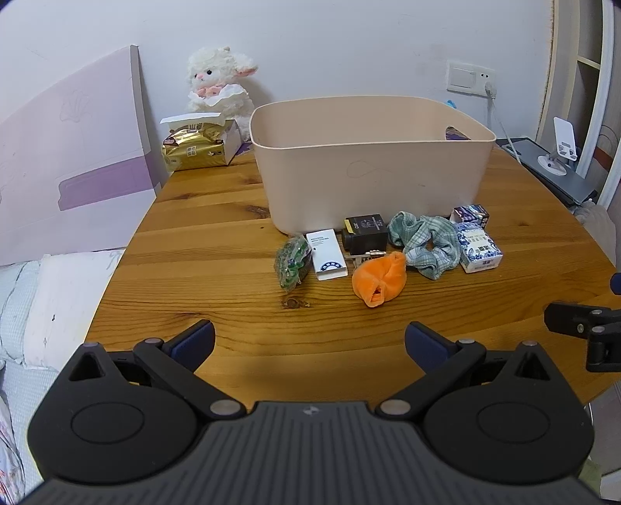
camera distance difference the point at (523, 106) vs the point at (448, 48) (millimetres) = 91
which nearer the point at (420, 125) vs the point at (140, 340) = point at (140, 340)
the point at (401, 381) camera range (millimetres) = 204
the point at (512, 303) camera distance (millimetres) = 245
